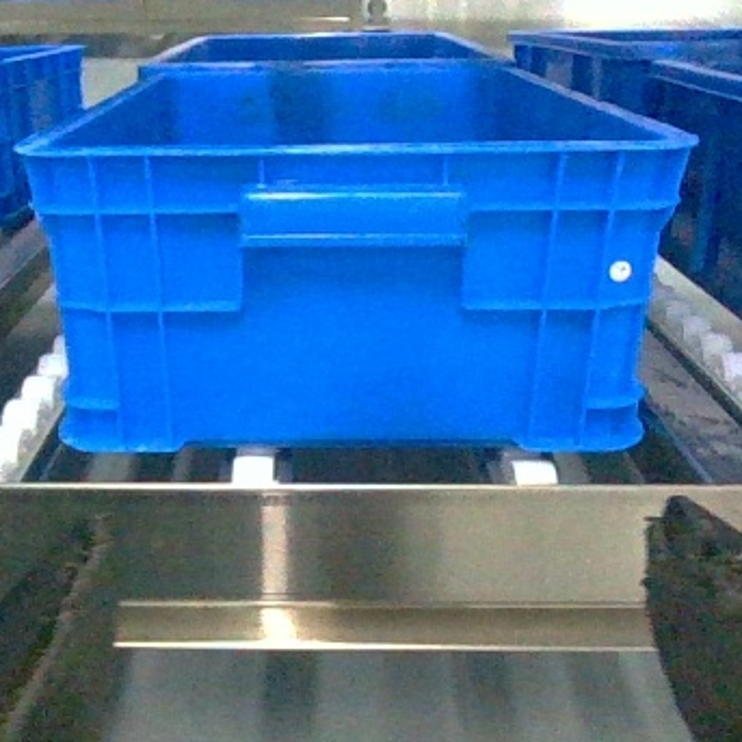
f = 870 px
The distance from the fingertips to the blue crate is 32.1 centimetres.
